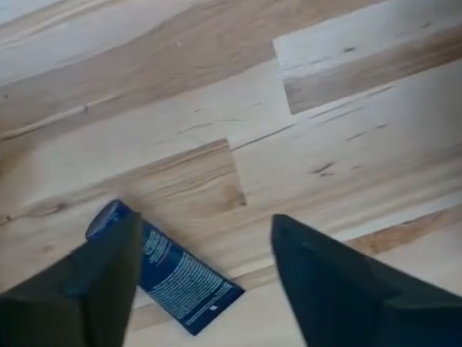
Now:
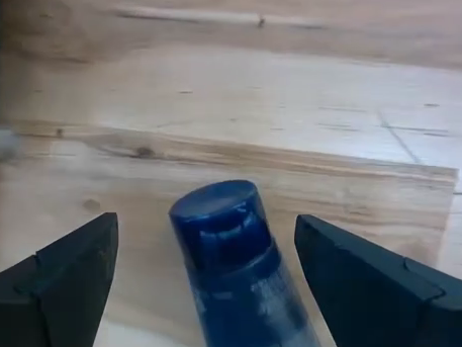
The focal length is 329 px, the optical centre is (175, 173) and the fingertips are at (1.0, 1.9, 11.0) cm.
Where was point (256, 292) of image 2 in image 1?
[146, 253]
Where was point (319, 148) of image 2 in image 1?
[152, 159]
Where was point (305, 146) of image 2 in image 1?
[144, 161]
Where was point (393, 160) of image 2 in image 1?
[191, 148]
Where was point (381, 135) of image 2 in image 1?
[179, 138]
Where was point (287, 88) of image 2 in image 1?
[119, 136]
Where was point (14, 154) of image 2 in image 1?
out of view
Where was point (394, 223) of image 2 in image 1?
[210, 179]
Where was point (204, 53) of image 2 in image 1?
[65, 138]
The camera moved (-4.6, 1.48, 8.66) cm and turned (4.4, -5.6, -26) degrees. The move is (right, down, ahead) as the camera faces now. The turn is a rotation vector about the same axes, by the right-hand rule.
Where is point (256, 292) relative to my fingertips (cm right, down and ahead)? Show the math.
Match in image 1: (146, 253)
Lens distortion: small
With the camera's turn undone = (146, 253) rotated by (-4.4, 5.6, 26) degrees = (139, 265)
Shift in x = 139 - 256 = -117 px
Pixels from centre = 139 - 175 = -36 px
Depth = (focal length * move right - pixels from centre * move ahead) / shift = (329 * (-4.6) - (-36) * 8.66) / (-117) = (-1513.4 - (-311.76)) / (-117) = -1201.64 / (-117) = 10.3 cm
Right of the camera = (x - centre x) * depth / focal length = (256 - 175) * 10.3 / 329 = 2.5 cm
Down from the camera = (y - centre y) * depth / focal length = (292 - 173) * 10.3 / 329 = 3.7 cm
Offset = (right, down, depth) - fingertips = (2.5, 3.7, 10.3) - (1.0, 1.9, 11.0) = (1.5, 1.8, -0.7) cm
Would the fingertips close on that exact spot? maybe
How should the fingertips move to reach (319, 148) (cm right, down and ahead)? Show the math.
Match in image 1: (152, 159)
Lens distortion: small
With the camera's turn undone = (152, 159) rotated by (-4.4, 5.6, 26) degrees = (186, 182)
Shift in x = 186 - 319 = -133 px
Pixels from centre = 186 - 175 = 11 px
Depth = (focal length * move right - pixels from centre * move ahead) / shift = (329 * (-4.6) - 11 * 8.66) / (-133) = (-1513.4 - 95.26) / (-133) = -1608.66 / (-133) = 12.1 cm
Right of the camera = (x - centre x) * depth / focal length = (319 - 175) * 12.1 / 329 = 5.3 cm
Down from the camera = (y - centre y) * depth / focal length = (148 - 173) * 12.1 / 329 = -0.9 cm
Offset = (right, down, depth) - fingertips = (5.3, -0.9, 12.1) - (1.0, 1.9, 11.0) = (4.3, -2.8, 1.1) cm
Would the fingertips close on that exact spot? no
